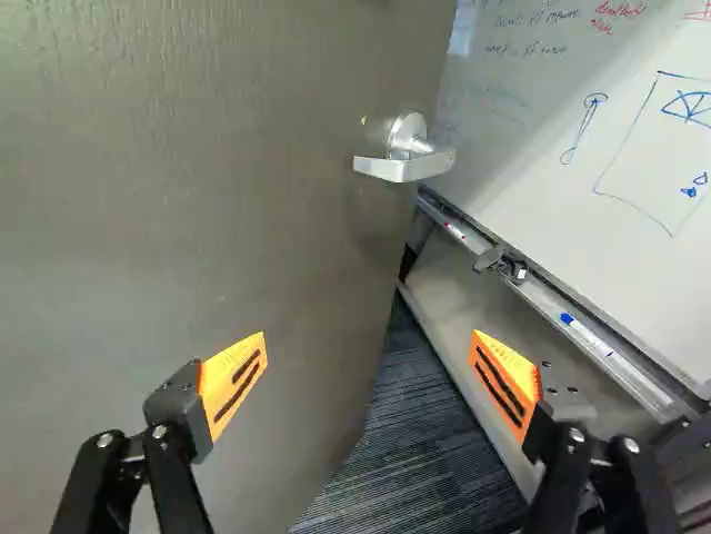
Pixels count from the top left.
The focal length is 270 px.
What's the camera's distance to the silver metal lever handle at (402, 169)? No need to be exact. 285 millimeters
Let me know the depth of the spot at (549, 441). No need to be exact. 106 millimeters
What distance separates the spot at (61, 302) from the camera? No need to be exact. 149 millimeters
